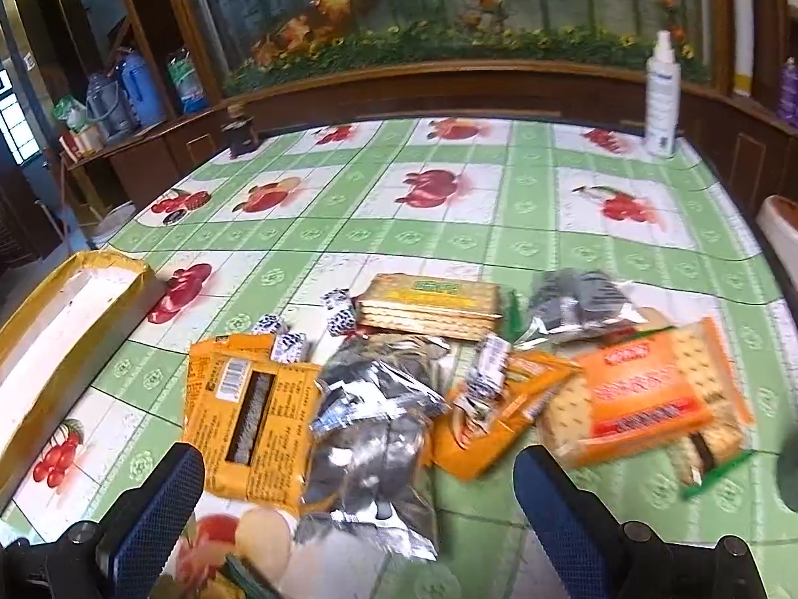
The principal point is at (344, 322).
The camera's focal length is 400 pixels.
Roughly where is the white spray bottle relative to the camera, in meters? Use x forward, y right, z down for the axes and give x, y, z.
(0.321, 0.377, -0.297)
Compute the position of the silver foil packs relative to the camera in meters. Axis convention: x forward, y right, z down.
(0.191, 0.008, 0.051)
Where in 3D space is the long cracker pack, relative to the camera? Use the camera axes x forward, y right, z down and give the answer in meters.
(0.250, 0.047, -0.017)
